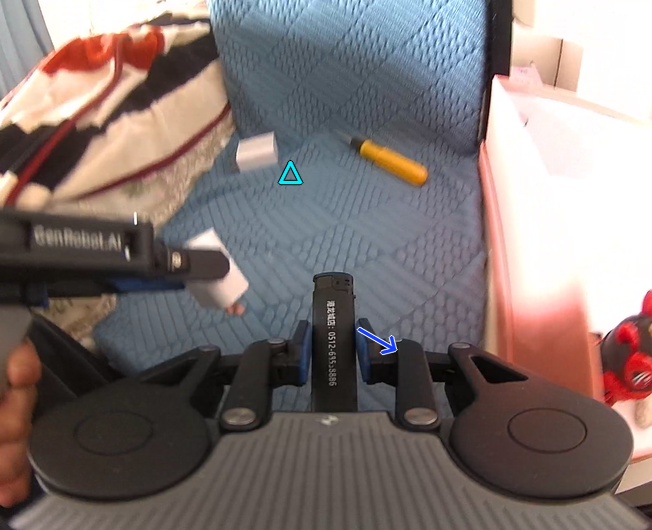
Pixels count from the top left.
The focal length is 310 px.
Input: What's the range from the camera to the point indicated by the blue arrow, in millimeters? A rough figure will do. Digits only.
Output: 95
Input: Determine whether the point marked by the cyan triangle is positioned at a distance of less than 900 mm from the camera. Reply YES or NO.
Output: YES
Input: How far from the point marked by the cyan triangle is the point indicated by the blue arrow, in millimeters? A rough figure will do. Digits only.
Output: 318
